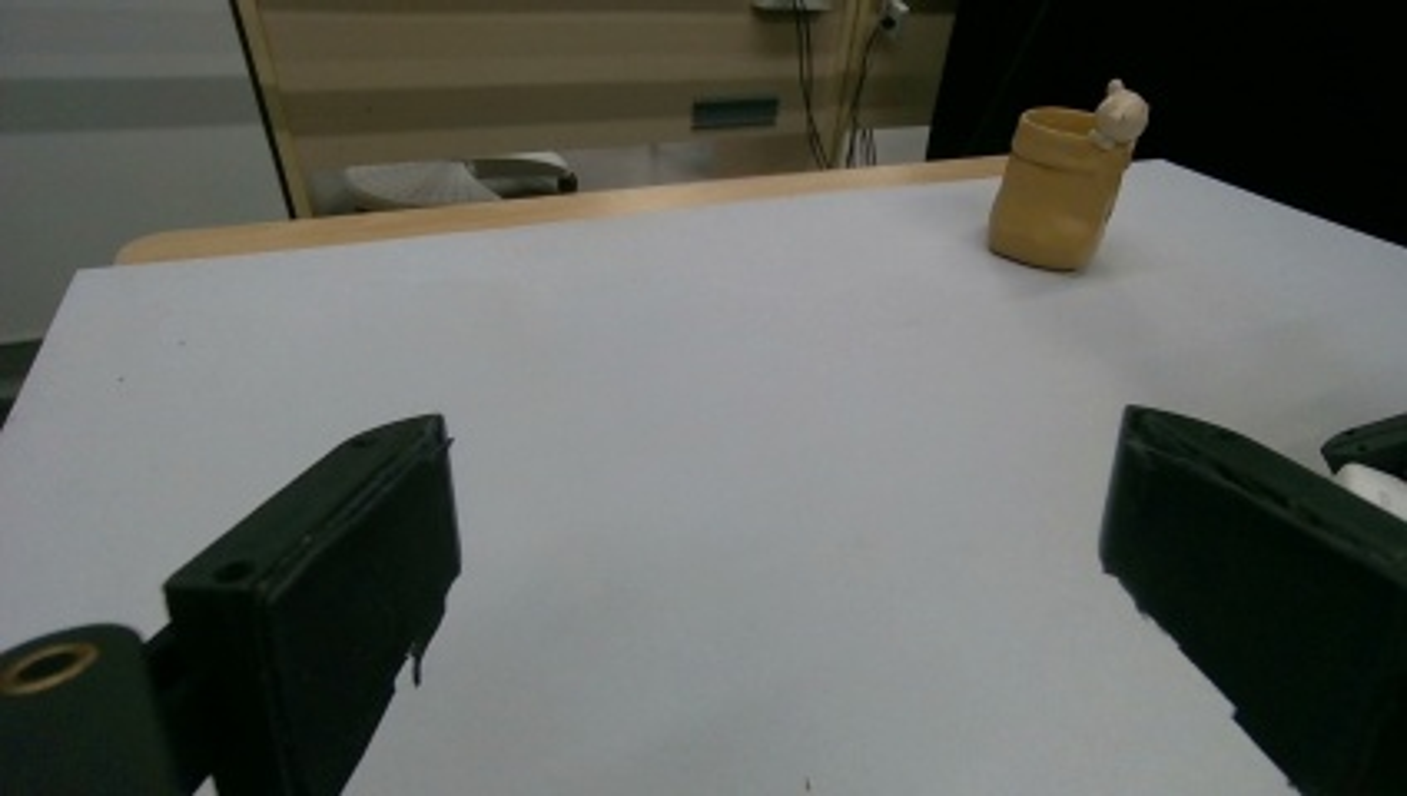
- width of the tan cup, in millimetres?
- 63 millimetres
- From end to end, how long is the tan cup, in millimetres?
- 102 millimetres
